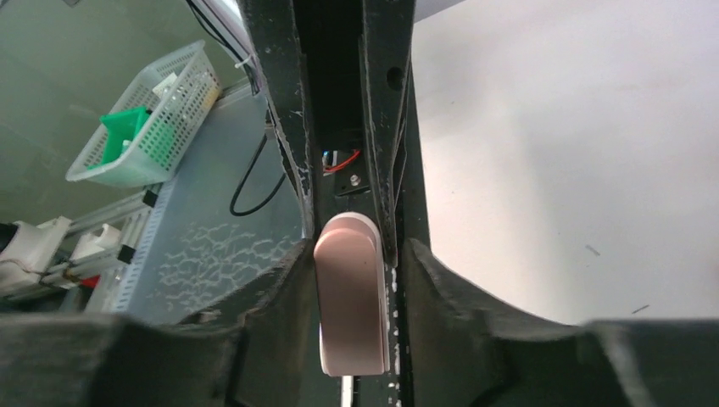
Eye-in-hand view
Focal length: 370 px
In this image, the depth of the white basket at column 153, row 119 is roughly 0.69 metres.
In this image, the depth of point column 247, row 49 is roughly 0.73 metres.
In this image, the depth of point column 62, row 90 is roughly 1.26 metres.
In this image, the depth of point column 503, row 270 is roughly 0.34 metres.
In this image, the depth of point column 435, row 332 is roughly 0.07 metres.
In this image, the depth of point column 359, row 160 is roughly 0.48 metres.
